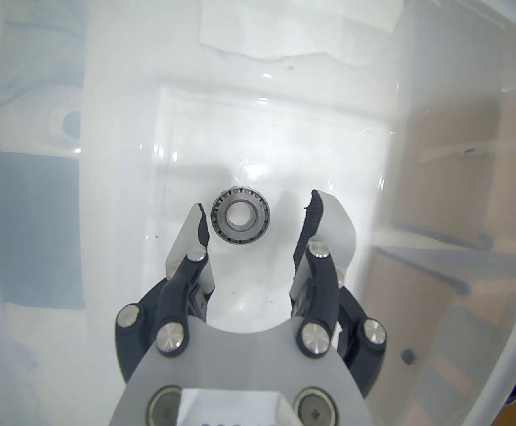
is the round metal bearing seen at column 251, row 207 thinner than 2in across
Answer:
yes
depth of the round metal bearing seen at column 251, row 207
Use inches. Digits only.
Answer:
5.0
